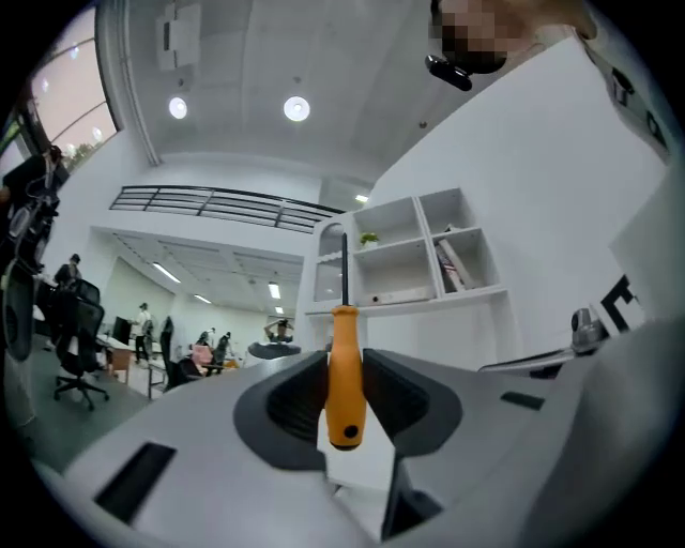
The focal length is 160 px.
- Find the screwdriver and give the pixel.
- (x=346, y=375)
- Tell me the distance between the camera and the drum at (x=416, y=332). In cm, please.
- I can't find the drum in this picture.
